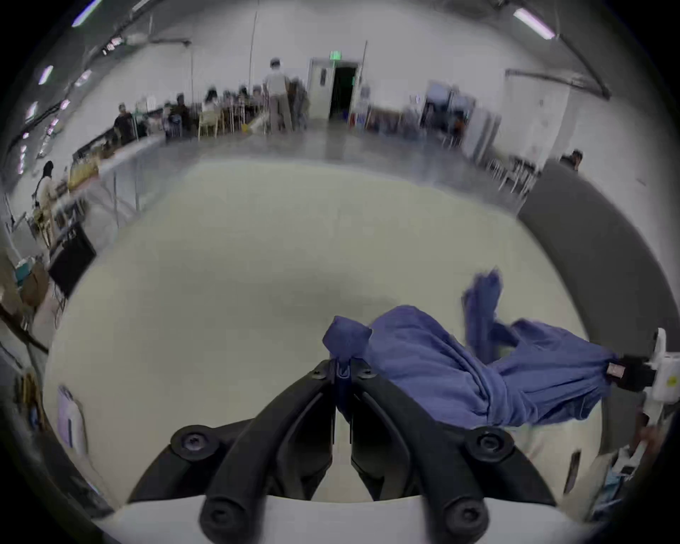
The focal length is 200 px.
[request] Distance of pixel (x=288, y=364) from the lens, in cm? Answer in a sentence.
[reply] From the lens, pixel (x=288, y=364) is about 27.6 cm away.
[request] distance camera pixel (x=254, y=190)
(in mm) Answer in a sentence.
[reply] Pixel (x=254, y=190) sits 576 mm from the camera.
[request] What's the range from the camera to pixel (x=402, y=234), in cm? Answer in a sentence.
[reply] The camera is separated from pixel (x=402, y=234) by 51.1 cm.
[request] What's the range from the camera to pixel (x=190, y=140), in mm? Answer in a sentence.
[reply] Measured from the camera, pixel (x=190, y=140) is 2683 mm away.
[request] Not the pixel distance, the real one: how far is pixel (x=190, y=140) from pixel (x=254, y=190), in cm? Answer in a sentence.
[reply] The vector from pixel (x=190, y=140) to pixel (x=254, y=190) has a length of 417.7 cm.
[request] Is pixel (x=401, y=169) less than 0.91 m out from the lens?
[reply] No
